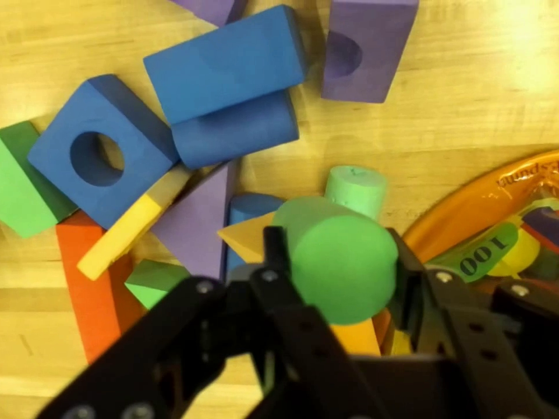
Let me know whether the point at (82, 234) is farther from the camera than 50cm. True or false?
false
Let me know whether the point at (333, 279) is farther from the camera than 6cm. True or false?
true
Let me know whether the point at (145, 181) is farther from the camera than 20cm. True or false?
true
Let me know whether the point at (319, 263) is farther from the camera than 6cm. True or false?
true
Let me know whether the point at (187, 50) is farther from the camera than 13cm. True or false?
true
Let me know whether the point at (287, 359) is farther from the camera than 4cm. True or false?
true
